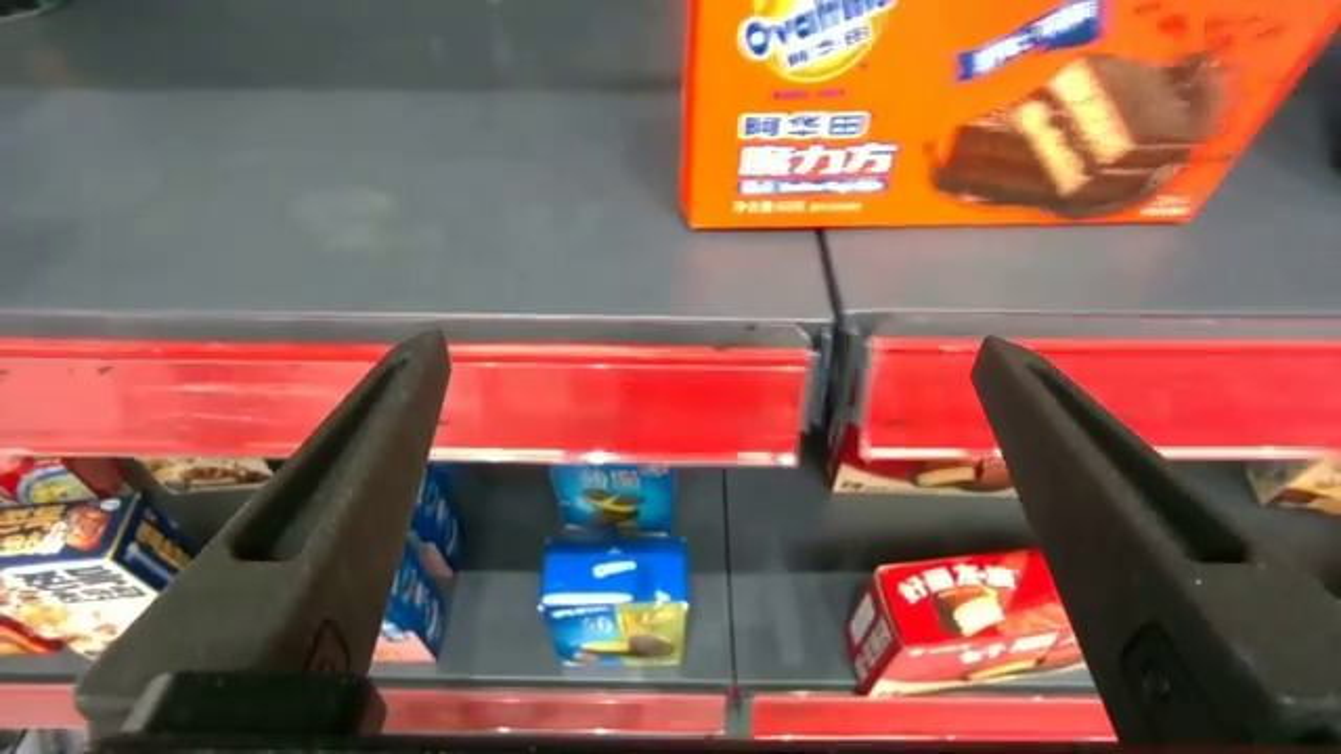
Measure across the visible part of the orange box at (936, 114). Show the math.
Physical size ≈ 18.0 cm
Edge pixels: (684, 114), (1268, 114)
Size in the image = 1268 − 684 = 584 px
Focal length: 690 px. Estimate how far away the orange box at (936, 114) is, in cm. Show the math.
Depth = focal length × physical size / size in the image = 690 × 18.0 / 584 = 21.3 cm
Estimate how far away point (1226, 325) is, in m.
0.21
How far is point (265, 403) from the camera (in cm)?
22.2
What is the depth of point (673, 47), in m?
0.33
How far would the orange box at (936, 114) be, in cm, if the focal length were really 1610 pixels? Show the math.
Depth = focal length × physical size / size in the image = 1610 × 18.0 / 584 = 49.6 cm
